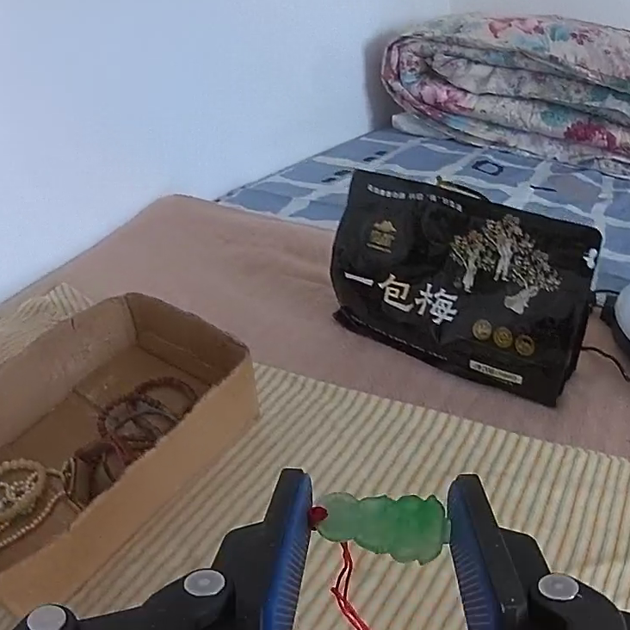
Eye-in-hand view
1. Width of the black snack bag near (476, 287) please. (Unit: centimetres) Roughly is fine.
15 cm
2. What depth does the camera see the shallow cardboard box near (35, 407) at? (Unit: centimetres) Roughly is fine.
Approximately 39 cm.
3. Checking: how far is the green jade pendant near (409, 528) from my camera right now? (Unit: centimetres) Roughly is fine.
I'd estimate 12 cm.
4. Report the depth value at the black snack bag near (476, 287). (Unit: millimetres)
It's roughly 438 mm from the lens.
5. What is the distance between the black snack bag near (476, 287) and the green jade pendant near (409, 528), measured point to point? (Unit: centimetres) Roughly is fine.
Best guess: 34 cm.
